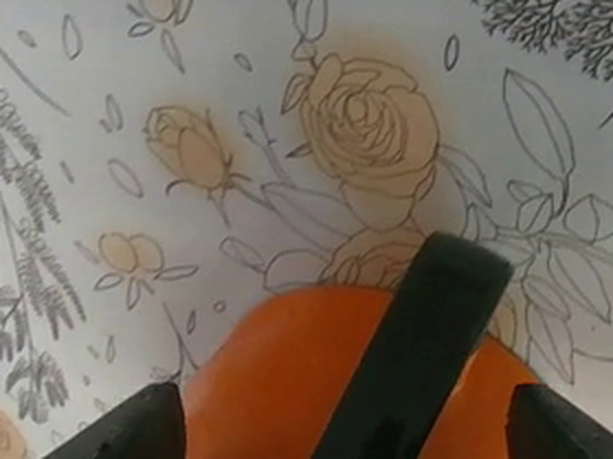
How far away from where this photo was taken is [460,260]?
0.153 m

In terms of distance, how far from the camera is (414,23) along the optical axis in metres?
0.154

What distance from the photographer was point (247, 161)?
7.27 inches

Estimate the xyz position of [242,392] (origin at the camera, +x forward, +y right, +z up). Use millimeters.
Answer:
(167, -11, -29)

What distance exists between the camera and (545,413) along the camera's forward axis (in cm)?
12.5

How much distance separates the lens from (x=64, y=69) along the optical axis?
0.192 m

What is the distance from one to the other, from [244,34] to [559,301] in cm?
7.3

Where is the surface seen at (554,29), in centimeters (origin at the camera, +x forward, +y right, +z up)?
(14.4, 3.8, 3.0)

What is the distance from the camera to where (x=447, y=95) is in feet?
0.518

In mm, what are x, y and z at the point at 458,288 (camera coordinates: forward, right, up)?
(149, 24, -9)

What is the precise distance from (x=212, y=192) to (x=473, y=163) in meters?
0.057

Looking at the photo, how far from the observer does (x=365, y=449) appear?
0.138m

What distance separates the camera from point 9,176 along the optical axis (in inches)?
8.56

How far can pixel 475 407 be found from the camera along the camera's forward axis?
0.166 m
